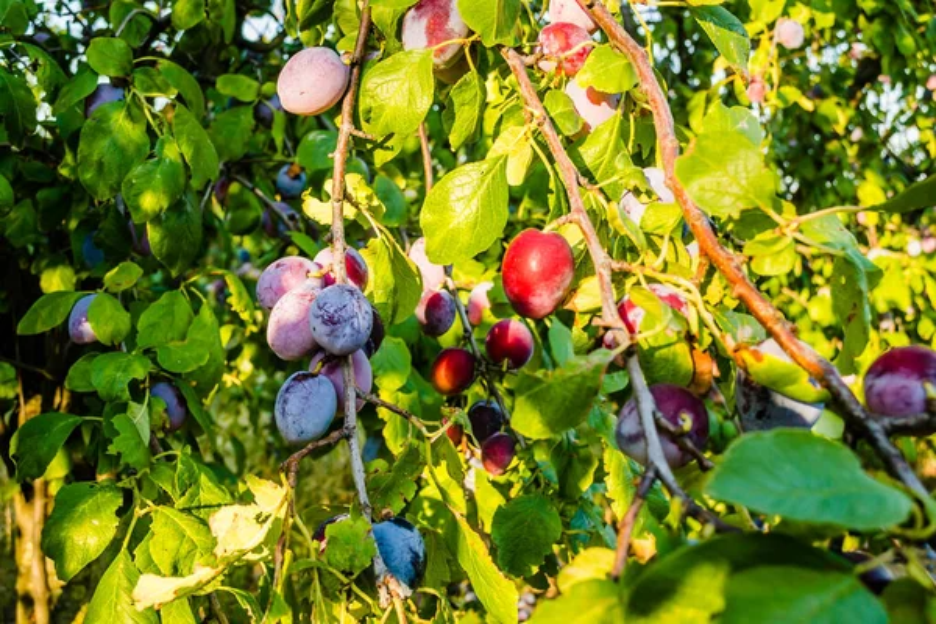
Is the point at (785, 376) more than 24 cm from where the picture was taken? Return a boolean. True
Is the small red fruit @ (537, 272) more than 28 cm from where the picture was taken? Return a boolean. True
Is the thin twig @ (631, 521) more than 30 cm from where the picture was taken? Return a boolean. True
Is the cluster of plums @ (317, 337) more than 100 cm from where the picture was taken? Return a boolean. False
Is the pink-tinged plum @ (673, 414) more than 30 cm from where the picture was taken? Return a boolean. True
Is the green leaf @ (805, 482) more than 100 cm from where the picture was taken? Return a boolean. False
